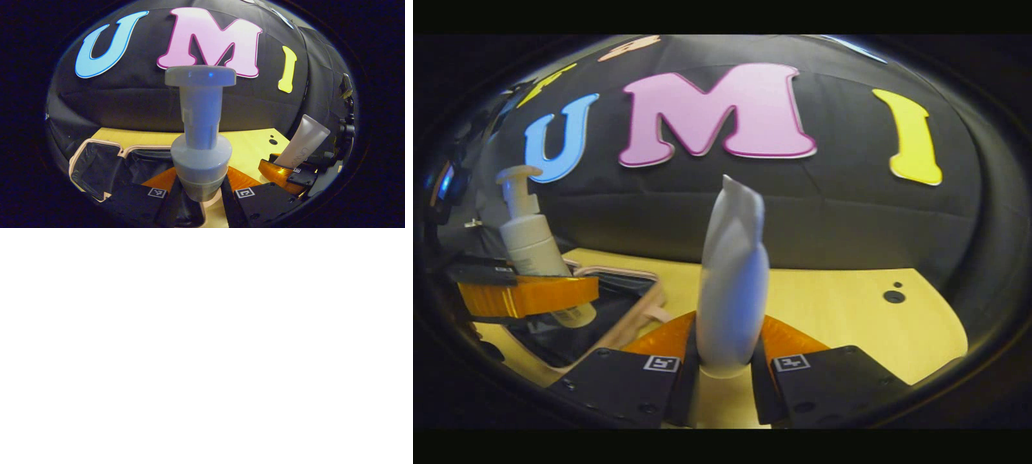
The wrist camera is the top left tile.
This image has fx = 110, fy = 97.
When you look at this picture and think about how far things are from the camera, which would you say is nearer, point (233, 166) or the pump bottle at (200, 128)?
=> the pump bottle at (200, 128)
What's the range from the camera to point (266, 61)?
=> 33.2 cm
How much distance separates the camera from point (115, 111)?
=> 33.7 cm
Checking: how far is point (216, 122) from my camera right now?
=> 6.5 cm
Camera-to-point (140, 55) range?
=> 23.5 cm
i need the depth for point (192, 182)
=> 7.3 cm
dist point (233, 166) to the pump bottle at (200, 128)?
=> 38.2 cm
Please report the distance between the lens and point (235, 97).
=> 40.9 cm
